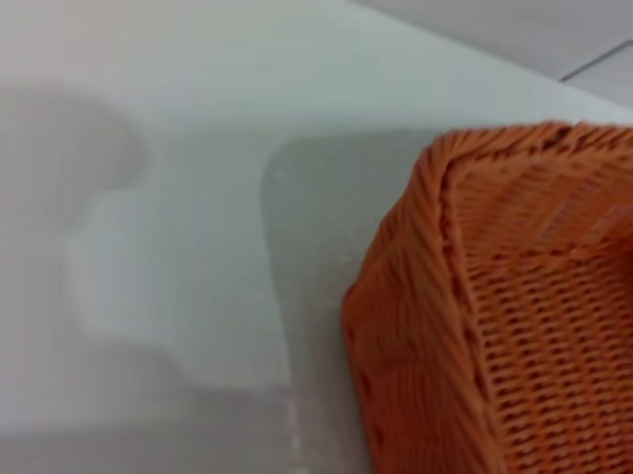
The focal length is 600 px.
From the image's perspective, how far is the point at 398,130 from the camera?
0.328 metres

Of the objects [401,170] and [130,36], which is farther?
[401,170]

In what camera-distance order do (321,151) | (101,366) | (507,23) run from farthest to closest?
(507,23) → (321,151) → (101,366)

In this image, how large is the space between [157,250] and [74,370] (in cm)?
5.4

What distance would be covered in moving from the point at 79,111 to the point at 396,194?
158mm

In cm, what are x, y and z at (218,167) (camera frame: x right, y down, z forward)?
(-4.0, -3.2, 26.3)

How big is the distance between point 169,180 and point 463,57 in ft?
0.711

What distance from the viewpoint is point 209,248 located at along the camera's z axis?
250mm

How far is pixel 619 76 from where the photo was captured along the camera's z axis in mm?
429

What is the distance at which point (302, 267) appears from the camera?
271mm

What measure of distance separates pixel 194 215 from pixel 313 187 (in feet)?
0.208

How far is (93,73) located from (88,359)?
114 millimetres

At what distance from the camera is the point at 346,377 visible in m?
0.266

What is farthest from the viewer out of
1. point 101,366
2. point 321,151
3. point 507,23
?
point 507,23

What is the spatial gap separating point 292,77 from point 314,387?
0.150 meters

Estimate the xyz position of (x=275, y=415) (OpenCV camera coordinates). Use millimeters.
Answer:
(-14, 71, 244)

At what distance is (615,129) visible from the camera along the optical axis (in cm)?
26.4

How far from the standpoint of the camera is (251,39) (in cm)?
29.2

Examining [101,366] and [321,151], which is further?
[321,151]

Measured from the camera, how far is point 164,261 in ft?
0.782

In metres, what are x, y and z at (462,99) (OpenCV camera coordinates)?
(0.092, -0.085, 0.364)

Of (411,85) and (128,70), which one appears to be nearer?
(128,70)

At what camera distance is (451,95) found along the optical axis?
14.17 inches
